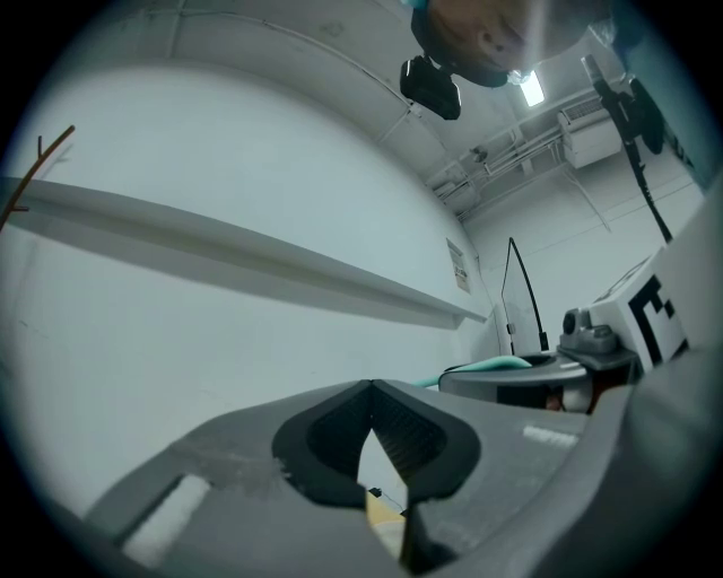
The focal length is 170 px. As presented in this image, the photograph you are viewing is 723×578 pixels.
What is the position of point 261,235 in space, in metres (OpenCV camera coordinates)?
(-0.330, -0.181, 0.486)

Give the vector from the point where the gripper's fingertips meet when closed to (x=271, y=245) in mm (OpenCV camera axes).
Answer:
(-328, -213, 429)

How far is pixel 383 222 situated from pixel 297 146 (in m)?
0.632

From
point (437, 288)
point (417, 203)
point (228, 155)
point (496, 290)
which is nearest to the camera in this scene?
point (228, 155)

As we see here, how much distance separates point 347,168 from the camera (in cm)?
89.6

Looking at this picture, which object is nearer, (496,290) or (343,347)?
(343,347)

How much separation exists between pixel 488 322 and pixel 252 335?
216.0 centimetres

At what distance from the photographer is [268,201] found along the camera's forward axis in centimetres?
52.3

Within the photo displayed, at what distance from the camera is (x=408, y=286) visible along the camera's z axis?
868mm

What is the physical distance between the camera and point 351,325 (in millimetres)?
769

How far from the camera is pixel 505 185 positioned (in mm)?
1665

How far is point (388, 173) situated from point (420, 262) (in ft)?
2.727

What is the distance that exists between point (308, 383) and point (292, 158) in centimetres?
98.4

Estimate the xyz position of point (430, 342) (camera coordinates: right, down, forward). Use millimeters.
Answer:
(459, 353, 1105)

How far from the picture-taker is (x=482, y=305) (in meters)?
1.673

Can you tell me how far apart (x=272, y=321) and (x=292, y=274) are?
0.204m

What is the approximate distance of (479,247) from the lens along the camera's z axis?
198.2cm

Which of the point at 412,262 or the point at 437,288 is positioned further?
the point at 437,288

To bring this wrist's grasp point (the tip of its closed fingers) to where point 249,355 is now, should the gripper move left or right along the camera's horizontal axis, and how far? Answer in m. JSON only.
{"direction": "left", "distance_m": 0.387}

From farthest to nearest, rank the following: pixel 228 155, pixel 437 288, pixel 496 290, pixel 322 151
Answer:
pixel 496 290, pixel 437 288, pixel 322 151, pixel 228 155

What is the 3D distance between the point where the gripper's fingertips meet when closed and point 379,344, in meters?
0.752

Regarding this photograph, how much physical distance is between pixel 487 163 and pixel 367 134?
4.747 feet

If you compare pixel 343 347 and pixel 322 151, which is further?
pixel 322 151

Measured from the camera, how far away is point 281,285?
0.627 metres

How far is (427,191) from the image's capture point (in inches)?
68.70

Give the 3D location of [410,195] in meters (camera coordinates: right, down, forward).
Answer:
(0.403, -0.833, 1.342)

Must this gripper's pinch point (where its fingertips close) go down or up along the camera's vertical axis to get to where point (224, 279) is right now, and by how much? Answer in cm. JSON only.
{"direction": "up", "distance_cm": 9.6}
